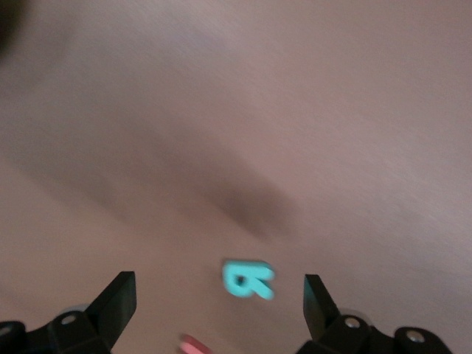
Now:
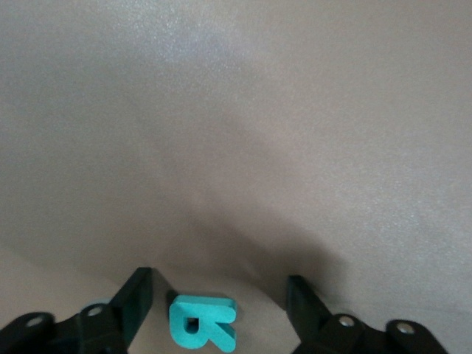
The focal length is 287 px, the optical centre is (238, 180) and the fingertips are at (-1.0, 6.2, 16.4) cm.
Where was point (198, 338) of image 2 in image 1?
[244, 289]
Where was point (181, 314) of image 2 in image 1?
[231, 273]
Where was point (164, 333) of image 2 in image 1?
[218, 286]
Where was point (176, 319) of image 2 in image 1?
[228, 276]
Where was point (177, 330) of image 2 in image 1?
[229, 284]
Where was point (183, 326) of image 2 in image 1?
[233, 281]
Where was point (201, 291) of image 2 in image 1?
[245, 257]
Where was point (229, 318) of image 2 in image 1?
[267, 276]
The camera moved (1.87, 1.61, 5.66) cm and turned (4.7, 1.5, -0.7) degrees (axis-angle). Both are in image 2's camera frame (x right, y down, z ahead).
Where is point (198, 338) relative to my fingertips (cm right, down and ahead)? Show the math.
Match in image 1: (244, 289)
Lens distortion: small
With the camera's turn undone = (244, 289) rotated by (-4.7, -1.5, 0.7) degrees = (235, 317)
Parallax in x = 235 − 198 = 37 px
Pixels from centre = 235 − 238 = -3 px
Depth = (focal length × move right − pixels from centre × move ahead) ÷ parallax = (287 × 1.87 − (-3) × 5.66) ÷ 37 = (536.69 − (-16.98)) ÷ 37 = 553.67 ÷ 37 = 15.0 cm
Right of the camera = (x − centre x) × depth ÷ focal length = (198 − 238) × 15.0 ÷ 287 = -2.1 cm
Down from the camera = (y − centre y) × depth ÷ focal length = (338 − 180) × 15.0 ÷ 287 = 8.3 cm
From the fingertips = (right, down, depth) − fingertips = (-2.1, 8.3, 15.0) − (-1.0, 6.2, 16.4) = (-1.1, 2.1, -1.4) cm
Between the fingers? no
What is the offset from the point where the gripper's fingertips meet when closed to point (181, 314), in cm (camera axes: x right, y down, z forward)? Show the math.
Match in image 1: (231, 273)
Lens distortion: small
With the camera's turn undone = (231, 273) rotated by (-4.7, -1.5, 0.7) degrees = (222, 300)
Parallax in x = 222 − 181 = 41 px
Pixels from centre = 222 − 238 = -16 px
Depth = (focal length × move right − pixels from centre × move ahead) ÷ parallax = (287 × 1.87 − (-16) × 5.66) ÷ 41 = (536.69 − (-90.56)) ÷ 41 = 627.25 ÷ 41 = 15.3 cm
Right of the camera = (x − centre x) × depth ÷ focal length = (181 − 238) × 15.3 ÷ 287 = -3.0 cm
Down from the camera = (y − centre y) × depth ÷ focal length = (314 − 180) × 15.3 ÷ 287 = 7.1 cm
From the fingertips = (right, down, depth) − fingertips = (-3.0, 7.1, 15.3) − (-1.0, 6.2, 16.4) = (-2.0, 0.9, -1.1) cm
Between the fingers? maybe
